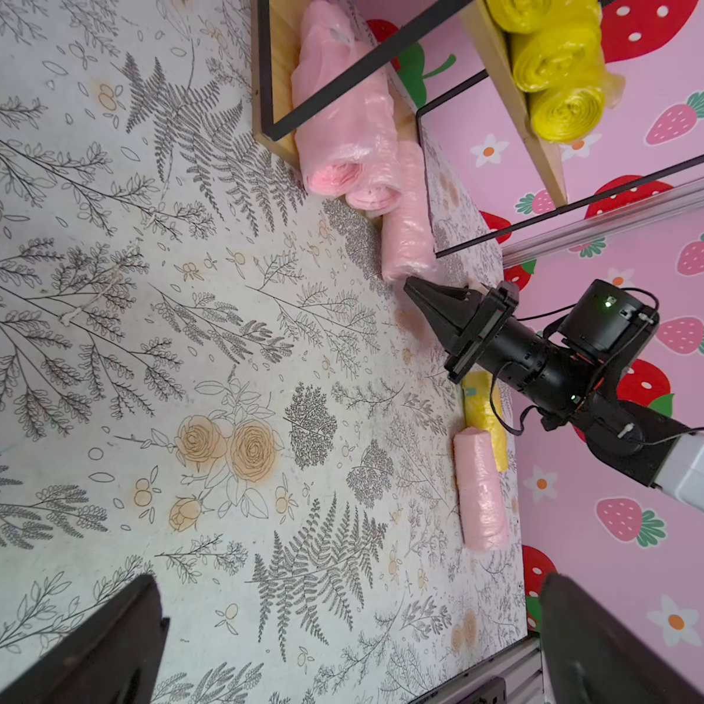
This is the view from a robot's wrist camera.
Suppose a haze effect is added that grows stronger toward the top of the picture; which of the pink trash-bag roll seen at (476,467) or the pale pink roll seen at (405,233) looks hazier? the pale pink roll
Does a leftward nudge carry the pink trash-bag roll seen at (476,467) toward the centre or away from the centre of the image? toward the centre
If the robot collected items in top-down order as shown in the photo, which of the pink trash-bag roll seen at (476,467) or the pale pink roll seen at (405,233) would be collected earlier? the pale pink roll
